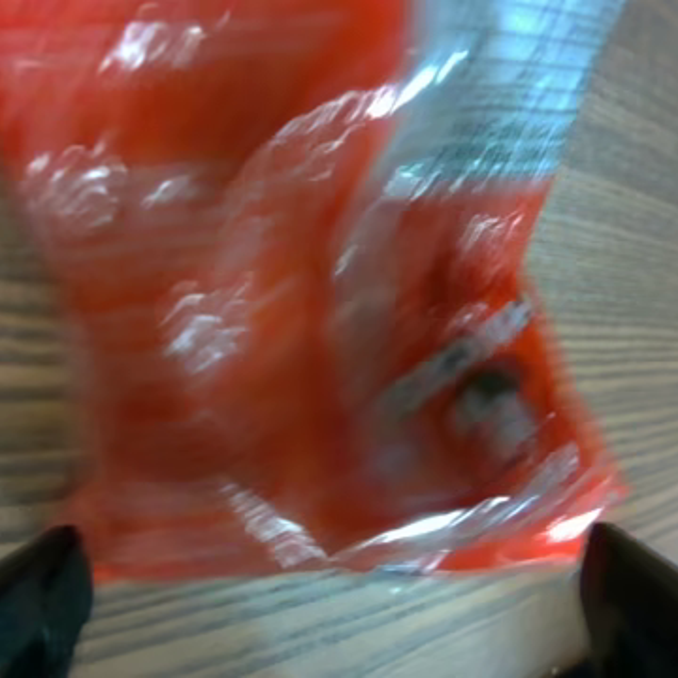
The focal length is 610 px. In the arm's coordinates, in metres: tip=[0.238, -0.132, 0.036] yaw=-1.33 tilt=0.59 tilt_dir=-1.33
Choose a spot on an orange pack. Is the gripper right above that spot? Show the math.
Orange pack: pixel (279, 157)
Going straight down, the gripper lands at: (215, 423)
Offset right in the image ≈ 0.018 m
Offset up in the image ≈ 0.052 m
Image right, in the arm's axes = (cos(yaw), sin(yaw)) = (cos(-1.33), sin(-1.33)) = (0.238, -0.971)
Image up, in the arm's axes = (-sin(yaw), cos(yaw)) = (0.971, 0.238)
Move = offset right * image right + offset up * image up = 0.018 * (0.238, -0.971) + 0.052 * (0.971, 0.238) = (0.055, -0.005) m
Target = tip + move = (0.238, -0.132) + (0.055, -0.005) = (0.293, -0.137) m
Length of the move = sqrt(0.055^2 + (-0.005)^2) = 0.055 m
Lined up (within 0.02 m)? 0.055 >= 0.02, so no
